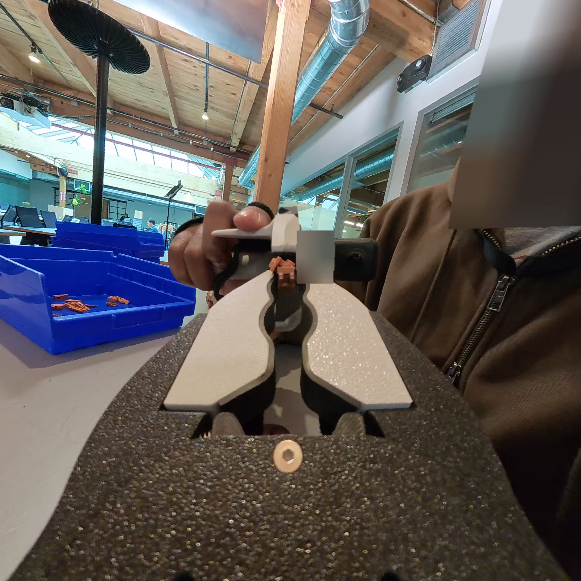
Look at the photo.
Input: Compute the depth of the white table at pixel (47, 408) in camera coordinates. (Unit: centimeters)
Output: 21.6 centimetres
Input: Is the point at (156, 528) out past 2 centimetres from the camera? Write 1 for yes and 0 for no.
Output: 1
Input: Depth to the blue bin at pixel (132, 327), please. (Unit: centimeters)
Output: 36.3 centimetres
